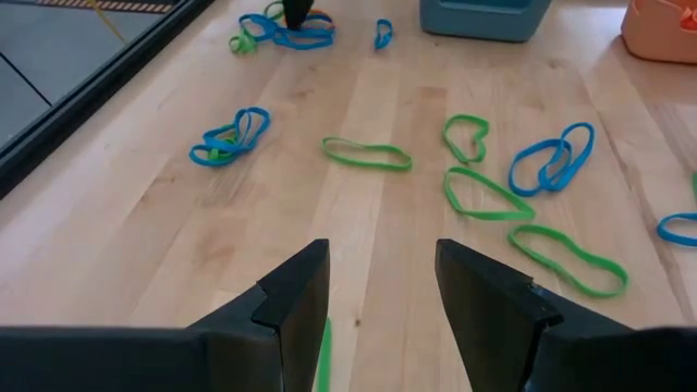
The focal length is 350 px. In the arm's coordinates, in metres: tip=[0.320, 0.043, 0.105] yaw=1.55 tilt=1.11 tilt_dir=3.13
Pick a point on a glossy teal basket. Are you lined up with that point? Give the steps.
Glossy teal basket: pixel (487, 20)
Going straight down, the gripper lands at: (375, 376)
Offset right in the image ≈ 0.144 m
Offset up in the image ≈ 0.364 m
Image right, in the arm's axes = (cos(yaw), sin(yaw)) = (cos(1.55), sin(1.55)) = (0.021, 1.000)
Image up, in the arm's axes = (-sin(yaw), cos(yaw)) = (-1.000, 0.021)
Move = offset right × image right + offset up × image up = 0.144 × (0.021, 1.000) + 0.364 × (-1.000, 0.021) = (-0.361, 0.152) m
New position = tip + move = (0.320, 0.043) + (-0.361, 0.152) = (-0.041, 0.195) m
Distance to move = √((-0.361)² + 0.152²) = 0.392 m
Lined up (within 0.02 m)? 0.392 ≥ 0.02, so no
